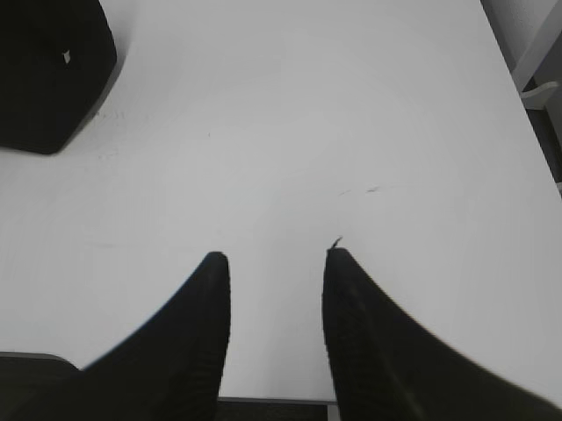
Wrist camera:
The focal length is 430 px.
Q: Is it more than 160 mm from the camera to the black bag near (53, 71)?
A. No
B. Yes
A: B. Yes
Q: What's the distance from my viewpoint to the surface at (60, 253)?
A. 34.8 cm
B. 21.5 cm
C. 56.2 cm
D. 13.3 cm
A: A. 34.8 cm
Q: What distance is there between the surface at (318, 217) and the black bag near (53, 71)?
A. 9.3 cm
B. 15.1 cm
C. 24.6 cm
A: C. 24.6 cm
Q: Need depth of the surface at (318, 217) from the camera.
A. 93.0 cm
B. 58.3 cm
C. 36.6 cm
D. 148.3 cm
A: C. 36.6 cm
